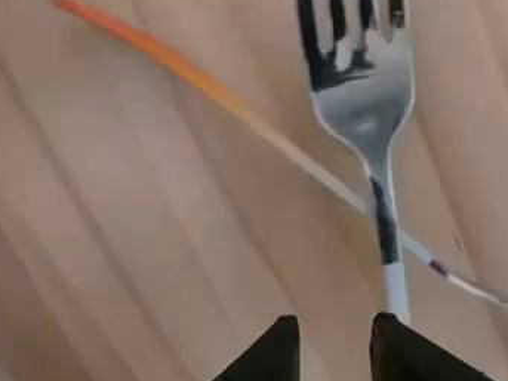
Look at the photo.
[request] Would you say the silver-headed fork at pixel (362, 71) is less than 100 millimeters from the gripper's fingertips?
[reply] yes
